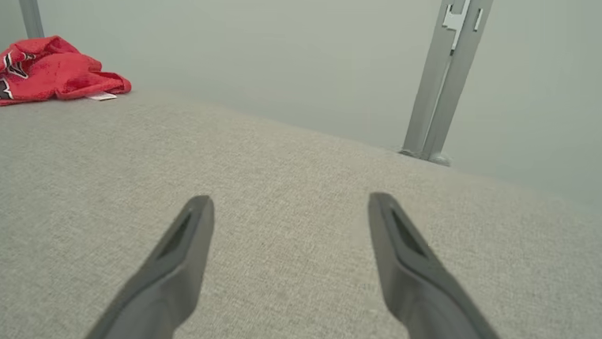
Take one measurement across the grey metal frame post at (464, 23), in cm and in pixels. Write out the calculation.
Actual size ≈ 7.6 cm
Edge pixels: (438, 16), (483, 28)
Apparent size = √((483 - 438)² + (28 - 16)²) = 47 px
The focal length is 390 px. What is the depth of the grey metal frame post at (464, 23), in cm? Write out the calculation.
Depth = focal length × actual size / apparent size = 390 × 7.6 / 47 = 63.1 cm
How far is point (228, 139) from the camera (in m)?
0.433
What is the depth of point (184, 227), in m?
0.096
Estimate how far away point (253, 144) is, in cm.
42.8
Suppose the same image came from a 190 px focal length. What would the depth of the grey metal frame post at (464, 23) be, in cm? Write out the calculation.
Depth = focal length × actual size / apparent size = 190 × 7.6 / 47 = 30.7 cm
